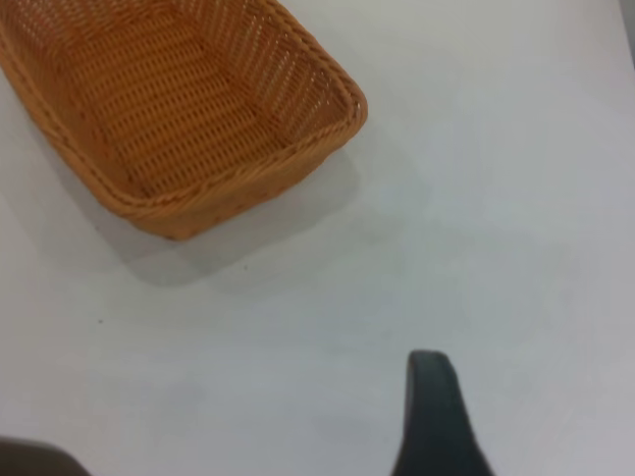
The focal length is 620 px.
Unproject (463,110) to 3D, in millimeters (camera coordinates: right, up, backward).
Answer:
(134, 117, -575)

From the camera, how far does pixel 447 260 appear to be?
493 mm

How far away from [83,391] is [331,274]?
193 millimetres

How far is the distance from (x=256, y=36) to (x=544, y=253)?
29.4 cm

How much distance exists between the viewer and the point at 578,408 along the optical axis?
442mm

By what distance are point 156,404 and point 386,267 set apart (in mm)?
197

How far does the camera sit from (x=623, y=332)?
1.557ft

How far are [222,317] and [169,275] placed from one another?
5.3 centimetres

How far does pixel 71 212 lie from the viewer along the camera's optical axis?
0.483 m

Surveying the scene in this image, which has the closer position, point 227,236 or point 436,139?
point 227,236

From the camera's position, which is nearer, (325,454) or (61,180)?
(325,454)

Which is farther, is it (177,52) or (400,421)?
(177,52)

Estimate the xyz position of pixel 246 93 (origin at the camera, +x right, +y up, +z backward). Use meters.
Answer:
(-0.063, 0.128, -0.548)

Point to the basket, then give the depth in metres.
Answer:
[325, 83], 0.469 metres

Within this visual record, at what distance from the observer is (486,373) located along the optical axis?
0.448 metres

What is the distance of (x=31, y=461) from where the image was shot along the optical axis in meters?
0.391

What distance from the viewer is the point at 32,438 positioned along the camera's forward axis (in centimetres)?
39.8

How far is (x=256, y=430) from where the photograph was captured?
41.3 centimetres
